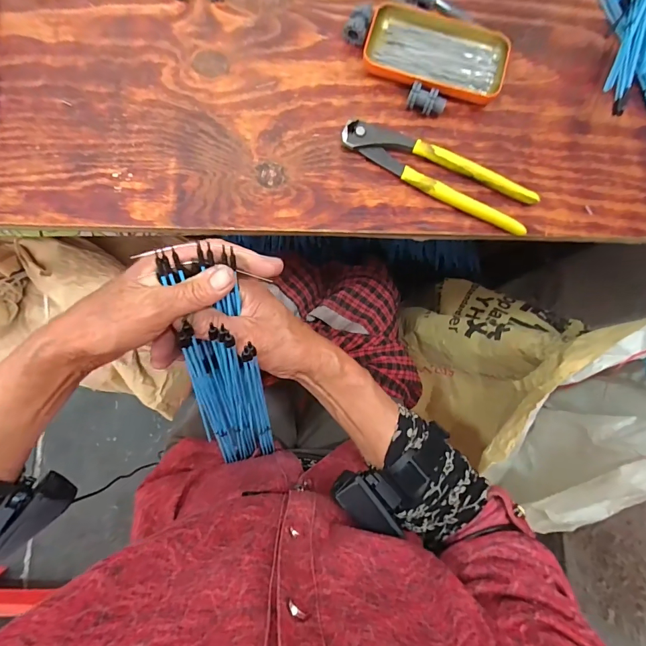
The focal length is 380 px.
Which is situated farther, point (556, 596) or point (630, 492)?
point (630, 492)

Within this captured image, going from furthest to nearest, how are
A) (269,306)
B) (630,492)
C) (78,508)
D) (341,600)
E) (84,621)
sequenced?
(78,508), (630,492), (269,306), (341,600), (84,621)

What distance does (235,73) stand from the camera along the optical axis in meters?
0.402

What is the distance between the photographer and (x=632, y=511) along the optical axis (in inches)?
34.02

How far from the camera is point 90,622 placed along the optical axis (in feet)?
0.654

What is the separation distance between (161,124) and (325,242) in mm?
491

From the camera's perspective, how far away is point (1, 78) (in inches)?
15.51

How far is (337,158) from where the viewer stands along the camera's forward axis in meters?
0.391

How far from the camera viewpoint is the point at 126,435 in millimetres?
1073

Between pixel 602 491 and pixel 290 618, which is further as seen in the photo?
pixel 602 491

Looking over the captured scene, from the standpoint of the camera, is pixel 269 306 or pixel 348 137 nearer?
pixel 269 306

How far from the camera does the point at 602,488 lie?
1.487 feet

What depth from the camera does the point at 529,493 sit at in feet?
2.009

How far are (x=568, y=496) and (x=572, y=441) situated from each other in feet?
0.502

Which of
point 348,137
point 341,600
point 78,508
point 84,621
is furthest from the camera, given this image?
point 78,508

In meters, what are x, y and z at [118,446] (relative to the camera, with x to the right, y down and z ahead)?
(-0.574, 0.346, 1.063)

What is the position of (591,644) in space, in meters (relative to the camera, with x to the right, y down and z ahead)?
(0.159, 0.190, 0.224)

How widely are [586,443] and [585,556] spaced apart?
27.93 inches

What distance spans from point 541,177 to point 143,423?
1096 millimetres

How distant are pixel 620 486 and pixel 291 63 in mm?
614

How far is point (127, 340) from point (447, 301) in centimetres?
78.0

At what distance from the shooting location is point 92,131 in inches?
15.12

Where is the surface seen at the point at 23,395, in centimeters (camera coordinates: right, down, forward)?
(-20.1, 4.8, 25.4)
